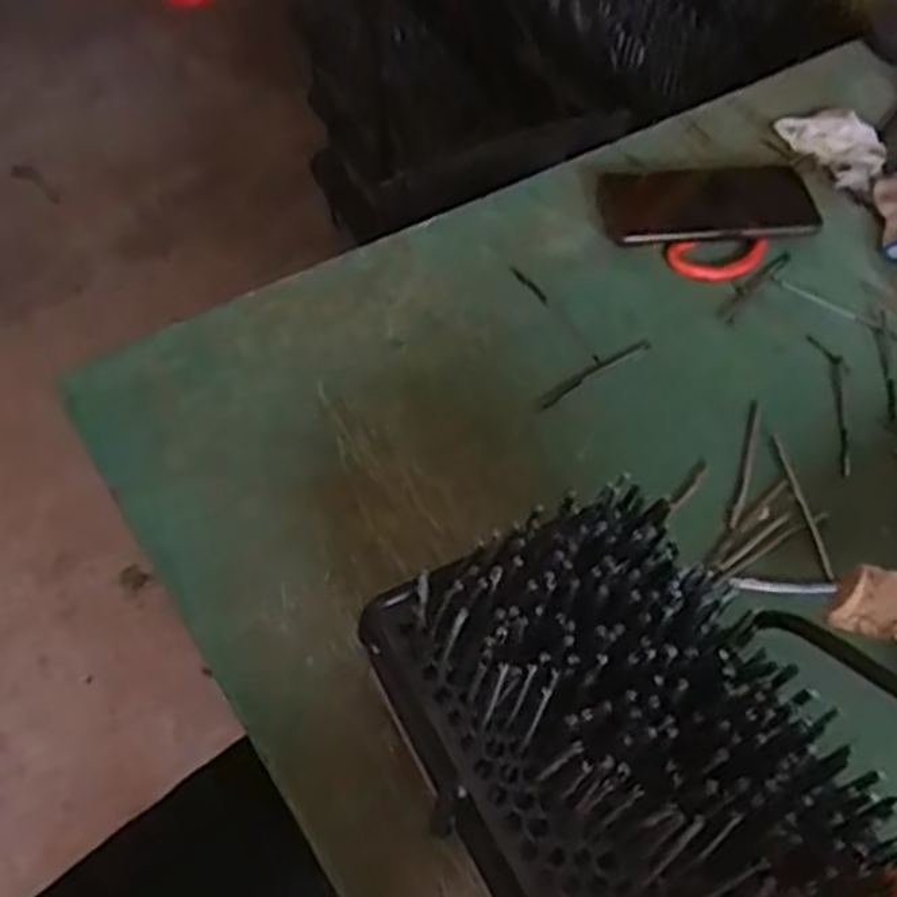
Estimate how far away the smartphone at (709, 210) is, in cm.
68.8
